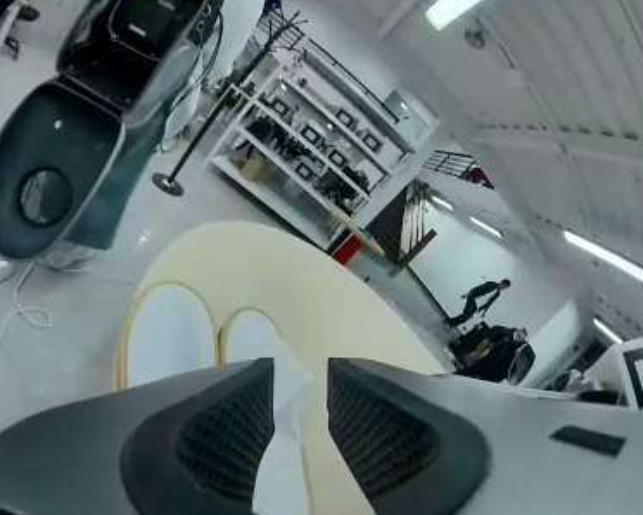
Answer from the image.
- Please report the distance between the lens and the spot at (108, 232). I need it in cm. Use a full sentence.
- Seen from the camera, the spot at (108, 232) lies at a depth of 84.1 cm.
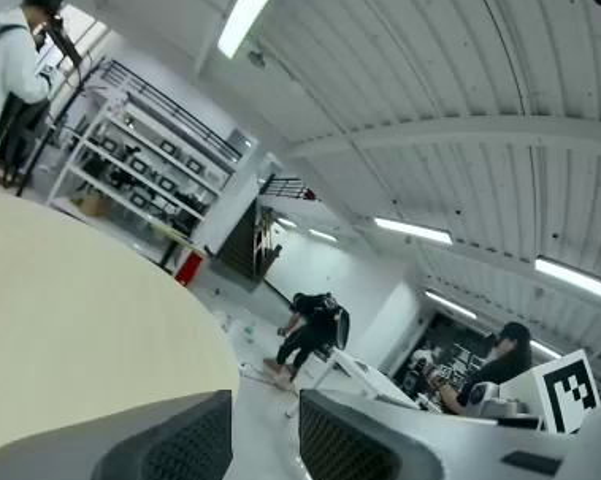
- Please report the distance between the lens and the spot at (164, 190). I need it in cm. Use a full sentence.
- Seen from the camera, the spot at (164, 190) lies at a depth of 305.2 cm.
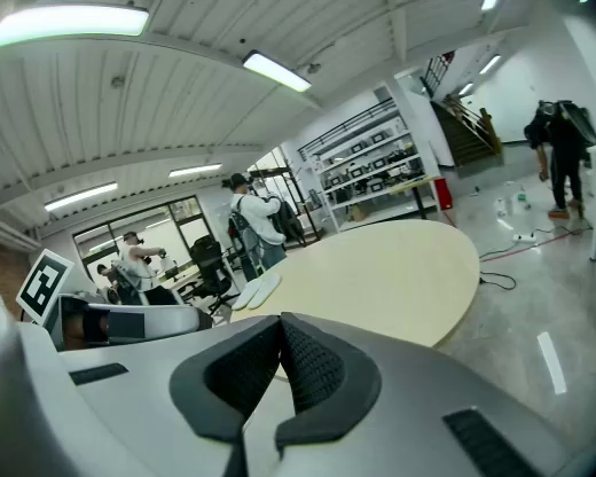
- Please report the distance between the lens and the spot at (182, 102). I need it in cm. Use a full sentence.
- Seen from the camera, the spot at (182, 102) lies at a depth of 163.1 cm.
